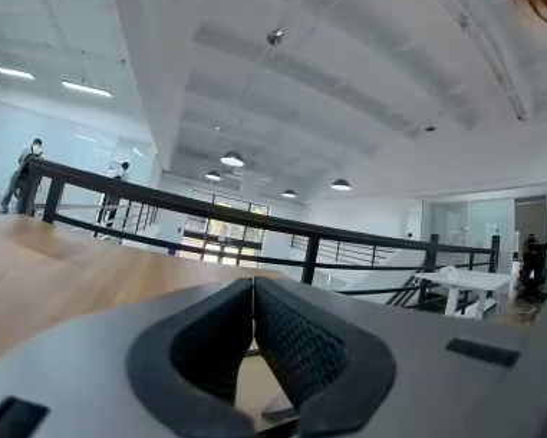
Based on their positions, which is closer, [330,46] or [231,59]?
[330,46]

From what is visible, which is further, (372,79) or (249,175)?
(249,175)

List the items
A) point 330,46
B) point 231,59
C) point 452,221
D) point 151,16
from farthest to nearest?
point 452,221
point 231,59
point 330,46
point 151,16

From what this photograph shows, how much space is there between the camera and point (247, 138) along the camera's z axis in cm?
604.5

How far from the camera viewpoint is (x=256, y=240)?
620.1 cm

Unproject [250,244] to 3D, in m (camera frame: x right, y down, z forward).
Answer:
(-0.643, 0.742, 6.202)

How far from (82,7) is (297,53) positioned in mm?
3811

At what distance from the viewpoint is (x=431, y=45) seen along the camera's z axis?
7.131 feet

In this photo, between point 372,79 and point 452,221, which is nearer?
point 372,79

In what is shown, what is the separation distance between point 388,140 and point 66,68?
8.45 meters

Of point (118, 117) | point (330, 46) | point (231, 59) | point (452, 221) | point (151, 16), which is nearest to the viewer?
point (151, 16)

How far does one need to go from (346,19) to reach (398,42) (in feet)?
2.92

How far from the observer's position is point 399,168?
18.071ft

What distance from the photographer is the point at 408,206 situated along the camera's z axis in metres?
6.24

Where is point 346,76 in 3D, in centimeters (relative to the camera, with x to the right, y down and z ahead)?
(140.5, -252.6, 333.5)

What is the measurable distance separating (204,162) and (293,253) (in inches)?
154.11

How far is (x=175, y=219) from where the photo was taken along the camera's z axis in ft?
20.66

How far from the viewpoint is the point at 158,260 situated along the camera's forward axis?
790 millimetres

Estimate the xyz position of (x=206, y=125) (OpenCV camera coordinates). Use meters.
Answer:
(-1.918, -2.625, 5.567)

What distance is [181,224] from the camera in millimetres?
6370

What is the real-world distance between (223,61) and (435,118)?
479.1 cm

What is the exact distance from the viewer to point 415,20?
1.85m

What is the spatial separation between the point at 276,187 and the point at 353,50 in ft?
16.55
